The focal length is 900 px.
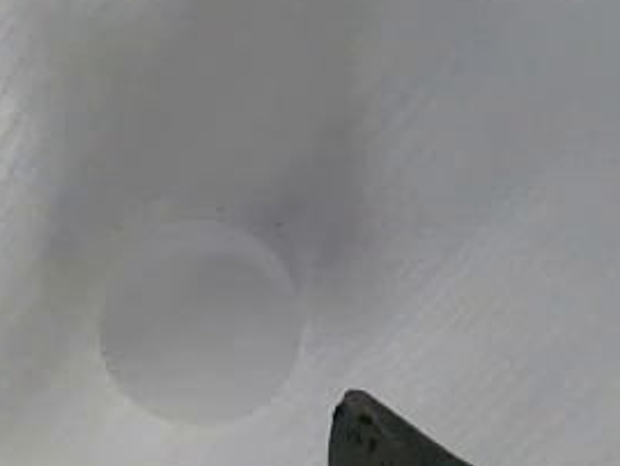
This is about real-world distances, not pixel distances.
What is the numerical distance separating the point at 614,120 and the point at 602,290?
0.034 metres

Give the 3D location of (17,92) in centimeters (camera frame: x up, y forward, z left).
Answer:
(2.5, 15.7, 5.2)

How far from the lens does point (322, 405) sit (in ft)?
0.616

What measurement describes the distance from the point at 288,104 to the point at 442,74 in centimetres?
2.7

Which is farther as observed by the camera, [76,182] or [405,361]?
[405,361]

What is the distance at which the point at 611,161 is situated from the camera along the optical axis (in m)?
0.176

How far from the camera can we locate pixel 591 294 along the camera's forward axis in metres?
0.186

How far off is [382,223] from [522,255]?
0.028 metres

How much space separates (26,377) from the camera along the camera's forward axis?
0.580ft

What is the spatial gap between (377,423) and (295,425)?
6.7 centimetres

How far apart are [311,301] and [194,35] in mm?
56

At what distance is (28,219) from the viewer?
0.165 metres

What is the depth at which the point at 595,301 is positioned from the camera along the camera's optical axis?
18.7 centimetres

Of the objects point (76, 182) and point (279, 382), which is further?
point (279, 382)

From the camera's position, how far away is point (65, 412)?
7.11 inches

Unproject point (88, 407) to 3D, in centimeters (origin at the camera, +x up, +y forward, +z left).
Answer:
(-3.6, 18.1, 4.6)

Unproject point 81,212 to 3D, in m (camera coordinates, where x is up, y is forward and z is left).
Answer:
(0.004, 0.166, 0.043)

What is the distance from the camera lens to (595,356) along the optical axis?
0.628 feet

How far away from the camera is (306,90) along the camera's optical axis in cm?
16.4

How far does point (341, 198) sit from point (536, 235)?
0.038m
